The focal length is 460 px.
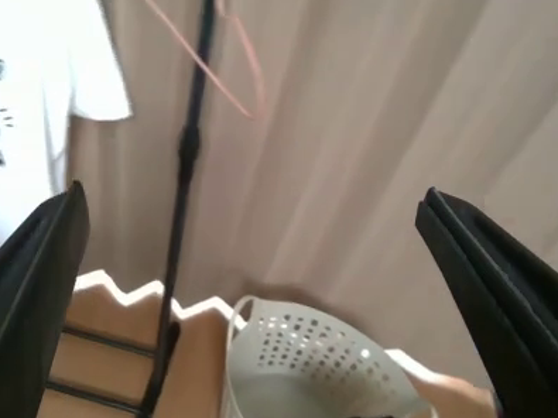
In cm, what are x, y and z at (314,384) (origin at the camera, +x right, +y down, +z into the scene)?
(9.9, 49.2, 127.3)

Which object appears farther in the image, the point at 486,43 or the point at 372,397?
the point at 372,397

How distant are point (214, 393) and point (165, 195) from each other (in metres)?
0.570

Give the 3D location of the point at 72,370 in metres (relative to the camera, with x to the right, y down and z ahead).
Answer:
(-0.555, 0.439, 1.159)

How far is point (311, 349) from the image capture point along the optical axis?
120.8 cm

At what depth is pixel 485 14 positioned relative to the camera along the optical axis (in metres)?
0.734

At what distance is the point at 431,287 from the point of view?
47.11 inches

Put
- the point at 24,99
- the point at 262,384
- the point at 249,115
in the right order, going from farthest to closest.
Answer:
1. the point at 262,384
2. the point at 249,115
3. the point at 24,99

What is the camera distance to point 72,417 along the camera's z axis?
42.40 inches

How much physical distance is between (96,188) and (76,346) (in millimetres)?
471

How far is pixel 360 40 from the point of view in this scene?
778 millimetres

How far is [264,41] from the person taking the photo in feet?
2.649

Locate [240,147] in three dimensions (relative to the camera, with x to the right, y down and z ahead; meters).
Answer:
(-0.081, -0.130, 0.978)

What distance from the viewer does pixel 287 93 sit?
885 millimetres

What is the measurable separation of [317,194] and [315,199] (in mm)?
19

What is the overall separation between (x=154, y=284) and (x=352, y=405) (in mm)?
677

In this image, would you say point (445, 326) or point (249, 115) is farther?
point (445, 326)

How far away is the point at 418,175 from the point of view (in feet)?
3.137

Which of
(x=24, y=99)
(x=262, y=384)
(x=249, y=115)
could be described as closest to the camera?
(x=24, y=99)

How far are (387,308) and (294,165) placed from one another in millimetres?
542

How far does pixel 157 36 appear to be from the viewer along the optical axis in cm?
82.7

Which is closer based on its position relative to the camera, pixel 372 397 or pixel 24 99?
pixel 24 99

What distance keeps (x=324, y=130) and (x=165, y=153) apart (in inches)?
13.99
